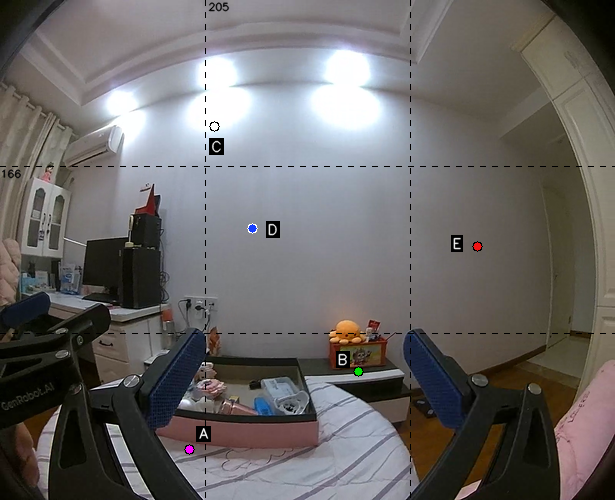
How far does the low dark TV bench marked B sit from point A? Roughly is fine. roughly 1.2 metres
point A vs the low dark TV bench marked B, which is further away I'd go with the low dark TV bench marked B.
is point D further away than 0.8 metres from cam Yes
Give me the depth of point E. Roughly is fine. It's roughly 1.6 metres from the lens.
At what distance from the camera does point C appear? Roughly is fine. Depth: 1.6 metres.
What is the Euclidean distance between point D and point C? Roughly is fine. Around 0.9 metres, point to point.
